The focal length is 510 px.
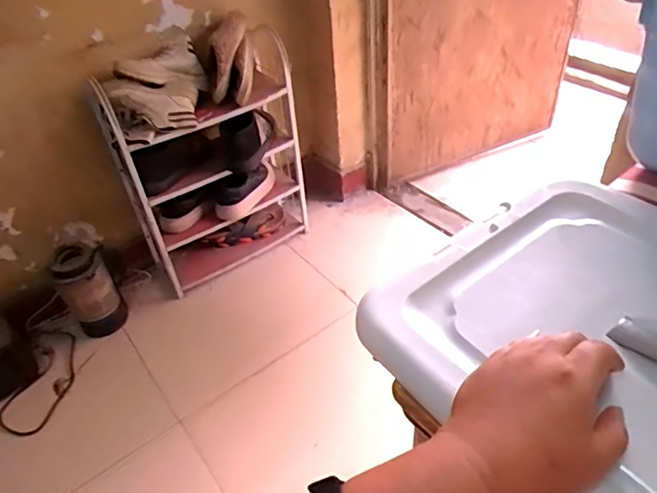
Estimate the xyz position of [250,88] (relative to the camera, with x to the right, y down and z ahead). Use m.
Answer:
(-0.209, -0.419, 1.350)

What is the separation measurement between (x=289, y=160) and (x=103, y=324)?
75.4 centimetres

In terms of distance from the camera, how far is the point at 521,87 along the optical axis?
1.905 m

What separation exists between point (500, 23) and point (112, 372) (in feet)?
5.402

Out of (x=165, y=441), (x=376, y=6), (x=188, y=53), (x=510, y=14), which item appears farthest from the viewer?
(x=510, y=14)

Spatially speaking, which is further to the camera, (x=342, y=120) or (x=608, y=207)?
(x=342, y=120)

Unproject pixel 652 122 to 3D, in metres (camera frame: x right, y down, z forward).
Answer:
(0.353, -0.136, 0.569)

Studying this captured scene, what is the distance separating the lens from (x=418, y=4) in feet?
5.175

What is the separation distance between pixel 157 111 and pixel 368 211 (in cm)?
77.4

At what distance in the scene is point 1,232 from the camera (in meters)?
1.278

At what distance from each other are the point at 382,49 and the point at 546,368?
146.6cm

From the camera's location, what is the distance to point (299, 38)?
1683mm

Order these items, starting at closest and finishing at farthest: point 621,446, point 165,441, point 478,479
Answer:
point 478,479, point 621,446, point 165,441

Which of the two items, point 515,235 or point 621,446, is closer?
point 621,446

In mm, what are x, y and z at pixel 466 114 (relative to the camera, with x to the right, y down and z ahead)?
(504, -481, 1885)

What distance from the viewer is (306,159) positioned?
6.055 feet

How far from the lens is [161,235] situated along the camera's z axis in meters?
1.388

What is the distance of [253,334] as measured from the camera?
5.419ft

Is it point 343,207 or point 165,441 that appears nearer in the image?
point 165,441

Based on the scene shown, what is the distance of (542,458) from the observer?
0.294 m

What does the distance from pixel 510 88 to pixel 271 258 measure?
1.075 m

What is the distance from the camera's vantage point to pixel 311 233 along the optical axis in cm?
171.5

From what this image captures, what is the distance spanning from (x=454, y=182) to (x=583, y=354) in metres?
1.641
